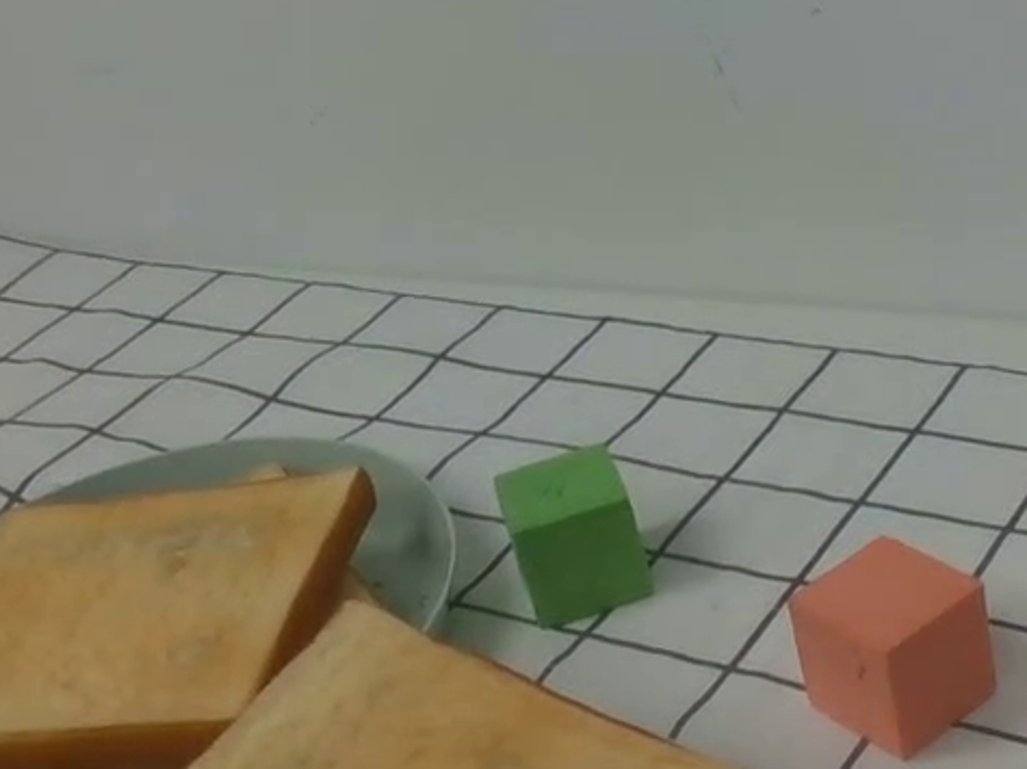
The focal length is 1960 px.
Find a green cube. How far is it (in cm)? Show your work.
Position in the image: (564, 499)
Endpoints: (549, 460), (599, 612)
Size in the image = sqrt((599 - 549)^2 + (612 - 460)^2) = 160 px
Physical size ≈ 4.6 cm
Distance = focal length * physical size / size in the image = 1960 * 4.6 / 160 = 56.4 cm
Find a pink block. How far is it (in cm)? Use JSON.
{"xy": [891, 633], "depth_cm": 47.6}
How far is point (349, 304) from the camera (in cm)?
76.7
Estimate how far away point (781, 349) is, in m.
0.674
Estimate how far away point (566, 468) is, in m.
0.565
